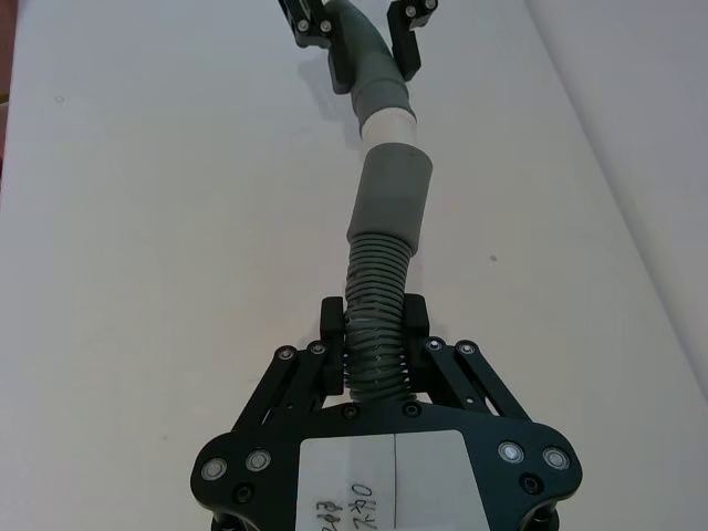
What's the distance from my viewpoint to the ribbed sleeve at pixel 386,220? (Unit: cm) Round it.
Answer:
I'd say 17 cm.
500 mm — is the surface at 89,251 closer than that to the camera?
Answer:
yes
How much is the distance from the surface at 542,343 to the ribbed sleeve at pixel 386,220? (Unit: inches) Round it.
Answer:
Somewhere around 8 in.
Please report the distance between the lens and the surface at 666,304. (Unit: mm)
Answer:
340 mm, roughly.
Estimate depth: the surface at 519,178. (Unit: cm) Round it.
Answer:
Its depth is about 36 cm.
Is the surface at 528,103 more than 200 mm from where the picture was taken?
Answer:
yes
